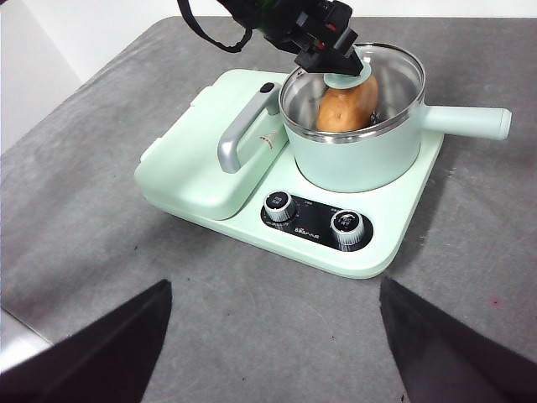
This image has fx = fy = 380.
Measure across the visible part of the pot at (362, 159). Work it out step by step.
True size ≈ 14.4 cm
Edges: (367, 43), (412, 162)
Apparent size = √((412 − 367)² + (162 − 43)²) = 127 px
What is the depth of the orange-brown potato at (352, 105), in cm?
42.3
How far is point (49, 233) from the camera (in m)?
0.608
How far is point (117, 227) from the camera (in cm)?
57.7
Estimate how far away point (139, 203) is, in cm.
59.7
